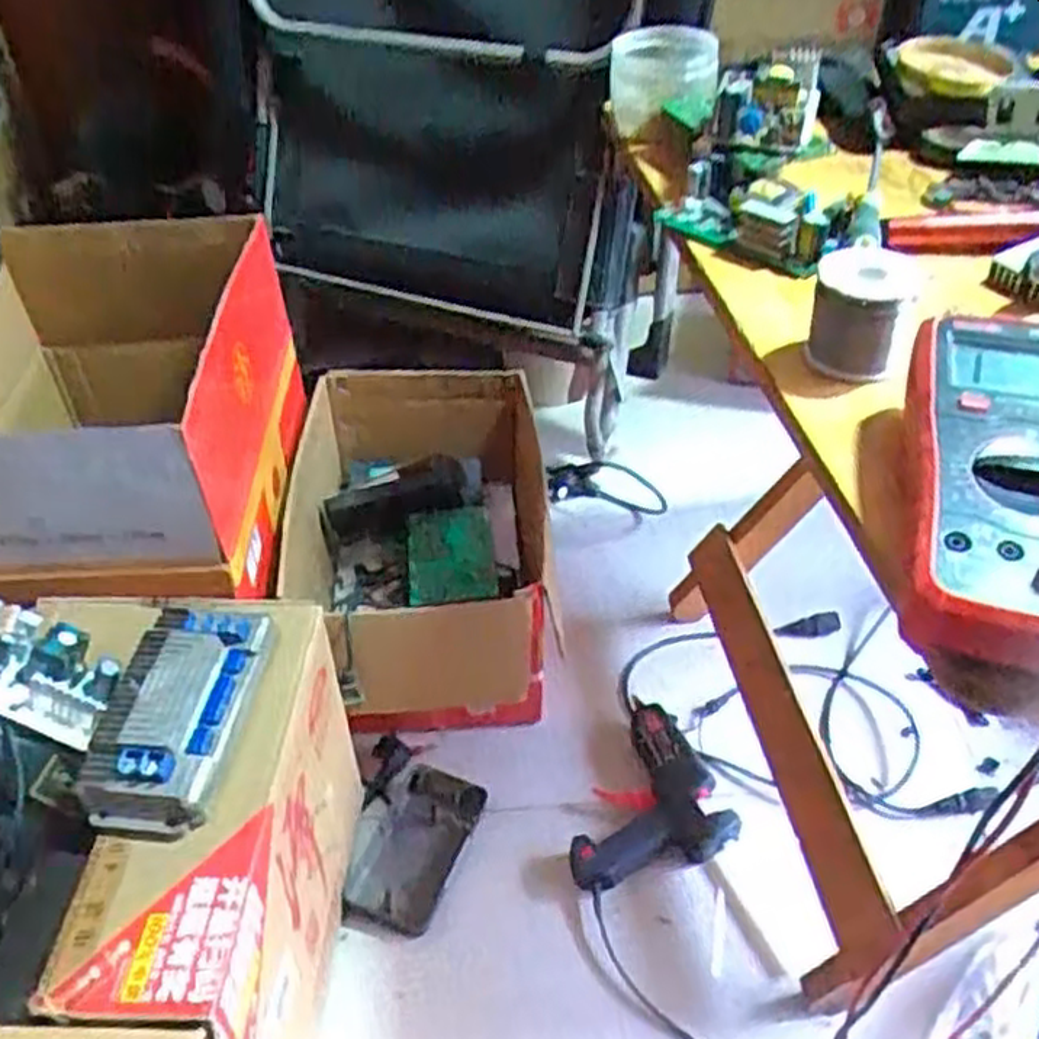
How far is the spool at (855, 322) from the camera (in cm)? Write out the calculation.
Opposite edges: (862, 244), (862, 383)
True span ~ 7.4 cm
Span in the image = 383 - 244 = 139 px
Focal length ~ 990 px
Depth = focal length * true span / span in the image = 990 * 7.4 / 139 = 52.7 cm
